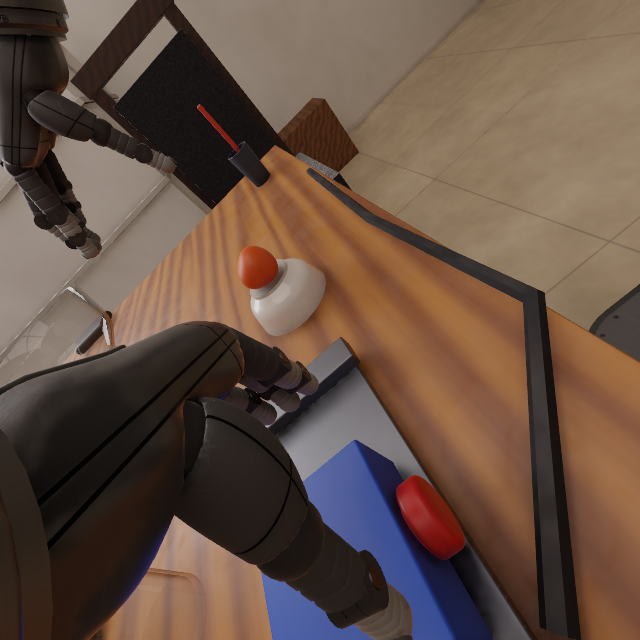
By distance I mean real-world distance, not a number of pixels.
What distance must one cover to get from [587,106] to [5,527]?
1.95m

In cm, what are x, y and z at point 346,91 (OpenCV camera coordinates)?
(20.0, -172.9, 262.6)

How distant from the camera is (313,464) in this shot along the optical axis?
0.935ft

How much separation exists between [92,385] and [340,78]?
3092 millimetres

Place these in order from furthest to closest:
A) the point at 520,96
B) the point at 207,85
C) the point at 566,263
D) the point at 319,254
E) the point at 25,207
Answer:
the point at 520,96 > the point at 25,207 > the point at 207,85 > the point at 566,263 > the point at 319,254

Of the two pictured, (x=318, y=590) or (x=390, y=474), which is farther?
(x=390, y=474)

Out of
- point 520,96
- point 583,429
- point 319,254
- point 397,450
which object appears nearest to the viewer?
point 583,429

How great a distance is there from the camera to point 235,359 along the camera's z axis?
10.3cm

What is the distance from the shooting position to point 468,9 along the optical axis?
8.522ft

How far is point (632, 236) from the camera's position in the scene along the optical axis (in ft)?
3.30

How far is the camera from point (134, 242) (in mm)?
1639

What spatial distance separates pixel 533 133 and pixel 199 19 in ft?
6.83

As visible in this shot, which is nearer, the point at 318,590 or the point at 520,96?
the point at 318,590

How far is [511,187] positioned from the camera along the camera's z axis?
4.589 ft

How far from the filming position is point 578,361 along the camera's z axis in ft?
0.73

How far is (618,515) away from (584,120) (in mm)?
1717

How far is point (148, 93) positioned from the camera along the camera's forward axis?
124.4cm

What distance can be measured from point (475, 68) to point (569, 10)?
476 millimetres

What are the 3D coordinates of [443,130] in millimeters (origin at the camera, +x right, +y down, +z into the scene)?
(693, -1064, 1948)

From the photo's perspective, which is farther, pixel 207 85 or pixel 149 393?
pixel 207 85

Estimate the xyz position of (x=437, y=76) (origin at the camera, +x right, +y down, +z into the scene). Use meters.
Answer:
(0.803, -1.665, 2.372)

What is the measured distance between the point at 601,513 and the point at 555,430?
43 millimetres

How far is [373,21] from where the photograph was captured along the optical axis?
244.6 cm
